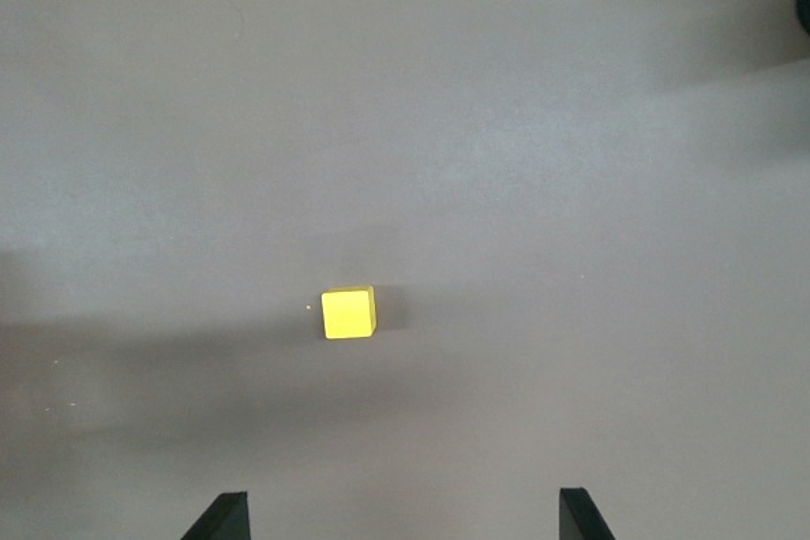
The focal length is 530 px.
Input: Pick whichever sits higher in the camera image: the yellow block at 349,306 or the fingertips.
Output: the yellow block at 349,306
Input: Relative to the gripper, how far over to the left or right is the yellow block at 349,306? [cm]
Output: left 7.9 cm
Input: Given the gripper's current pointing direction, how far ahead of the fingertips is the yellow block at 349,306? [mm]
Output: 391 mm
